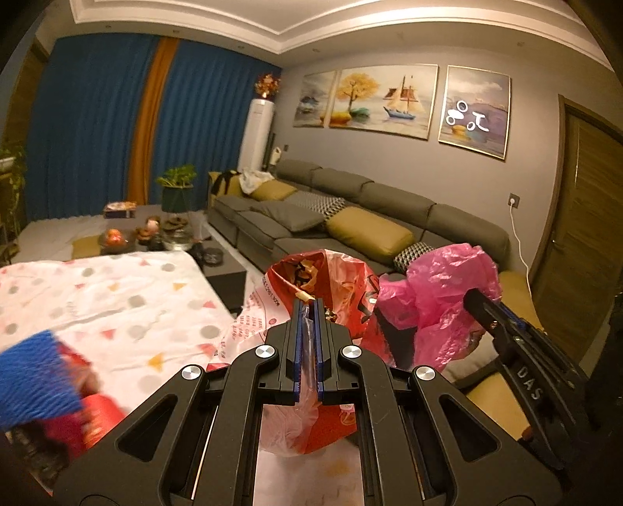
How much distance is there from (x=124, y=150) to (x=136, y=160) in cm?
22.6

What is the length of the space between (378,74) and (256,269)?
7.383 ft

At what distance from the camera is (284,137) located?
119.71 inches

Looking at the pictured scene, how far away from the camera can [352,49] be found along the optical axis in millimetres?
1972

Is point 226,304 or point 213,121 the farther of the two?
point 213,121

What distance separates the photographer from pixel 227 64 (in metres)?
2.423

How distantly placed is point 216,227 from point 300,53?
249.6 cm

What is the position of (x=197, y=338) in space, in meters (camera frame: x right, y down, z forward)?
(-0.164, 0.133, 0.307)

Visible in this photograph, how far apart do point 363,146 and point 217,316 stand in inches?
87.25

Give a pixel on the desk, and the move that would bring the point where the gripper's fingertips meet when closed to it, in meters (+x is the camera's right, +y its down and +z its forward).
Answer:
[117, 304], offset (-0.328, 0.062, 0.170)

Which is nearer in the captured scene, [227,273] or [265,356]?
[265,356]

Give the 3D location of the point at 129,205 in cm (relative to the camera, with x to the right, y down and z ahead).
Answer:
(-130.9, -31.2, 135.2)

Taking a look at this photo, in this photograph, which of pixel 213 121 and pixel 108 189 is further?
pixel 213 121

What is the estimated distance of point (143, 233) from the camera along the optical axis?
39.88 inches

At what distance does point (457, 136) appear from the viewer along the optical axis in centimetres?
146.7

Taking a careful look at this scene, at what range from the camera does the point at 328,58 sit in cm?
229.9

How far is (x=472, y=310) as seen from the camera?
0.434 feet

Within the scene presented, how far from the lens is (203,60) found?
217.7 centimetres
